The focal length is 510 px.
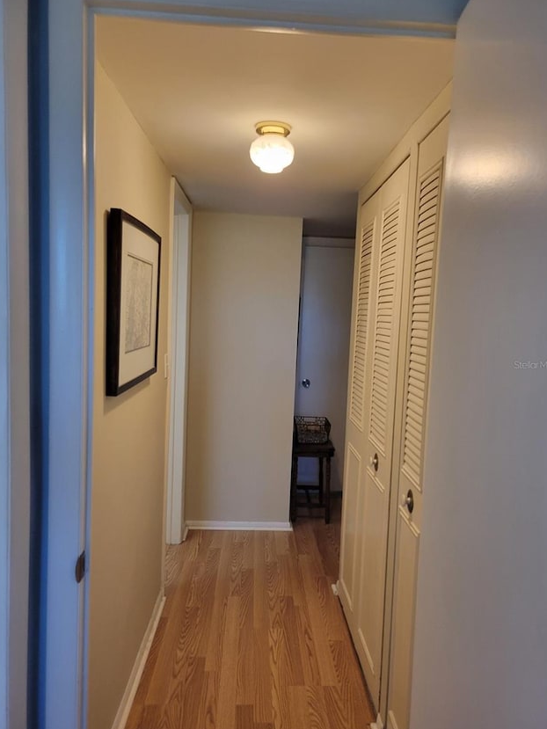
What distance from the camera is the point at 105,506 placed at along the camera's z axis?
1504mm

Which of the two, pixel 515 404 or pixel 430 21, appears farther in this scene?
pixel 430 21

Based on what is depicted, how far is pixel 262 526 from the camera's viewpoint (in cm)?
354

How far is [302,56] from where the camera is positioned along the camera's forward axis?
1.20 m

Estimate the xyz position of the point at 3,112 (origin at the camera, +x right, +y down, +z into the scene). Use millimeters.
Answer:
(-430, -401, 808)

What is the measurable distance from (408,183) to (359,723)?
6.52 feet

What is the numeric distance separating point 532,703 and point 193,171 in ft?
7.33

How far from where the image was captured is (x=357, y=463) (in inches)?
95.5

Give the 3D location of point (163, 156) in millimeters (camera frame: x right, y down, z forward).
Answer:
(-455, -859, 2085)

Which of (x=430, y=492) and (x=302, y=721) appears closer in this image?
(x=430, y=492)

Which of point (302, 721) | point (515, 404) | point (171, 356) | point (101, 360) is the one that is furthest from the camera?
point (171, 356)

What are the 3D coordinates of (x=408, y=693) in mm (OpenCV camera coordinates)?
(408, 994, 1523)

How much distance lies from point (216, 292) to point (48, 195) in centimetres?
245

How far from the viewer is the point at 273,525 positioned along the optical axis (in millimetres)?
3551

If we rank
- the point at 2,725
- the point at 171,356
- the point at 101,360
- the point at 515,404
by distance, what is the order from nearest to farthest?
the point at 515,404 → the point at 2,725 → the point at 101,360 → the point at 171,356

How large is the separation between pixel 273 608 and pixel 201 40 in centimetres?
251

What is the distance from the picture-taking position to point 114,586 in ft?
5.44

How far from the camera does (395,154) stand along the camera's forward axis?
186cm

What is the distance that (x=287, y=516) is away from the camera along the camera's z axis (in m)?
3.55

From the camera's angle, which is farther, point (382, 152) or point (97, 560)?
point (382, 152)

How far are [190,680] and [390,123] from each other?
2257 mm

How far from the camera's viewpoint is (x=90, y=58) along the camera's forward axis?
921 millimetres

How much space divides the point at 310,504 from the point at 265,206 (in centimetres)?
222
